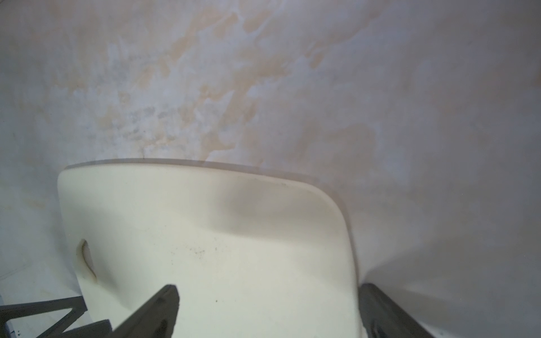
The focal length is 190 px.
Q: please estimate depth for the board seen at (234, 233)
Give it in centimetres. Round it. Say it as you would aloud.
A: Eleven centimetres.
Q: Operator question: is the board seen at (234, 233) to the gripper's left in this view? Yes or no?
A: Yes.
